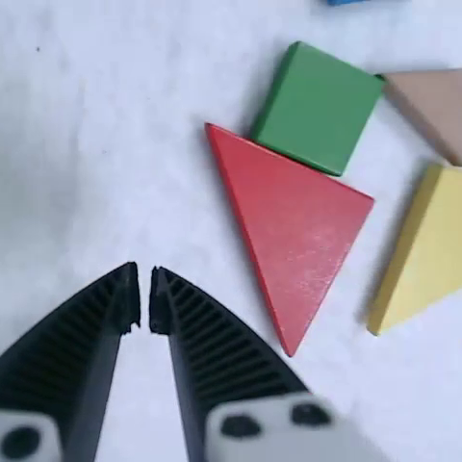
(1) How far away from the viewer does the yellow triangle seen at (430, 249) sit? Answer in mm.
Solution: 166 millimeters
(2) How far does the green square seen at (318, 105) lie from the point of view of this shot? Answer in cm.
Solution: 15.1 centimeters
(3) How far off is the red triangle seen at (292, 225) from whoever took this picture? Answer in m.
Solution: 0.158 meters
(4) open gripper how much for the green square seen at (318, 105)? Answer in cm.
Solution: 3.6 centimeters
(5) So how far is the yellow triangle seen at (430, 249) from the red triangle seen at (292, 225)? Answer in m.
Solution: 0.056 meters
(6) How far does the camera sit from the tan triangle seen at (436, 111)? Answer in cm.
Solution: 15.6 centimeters
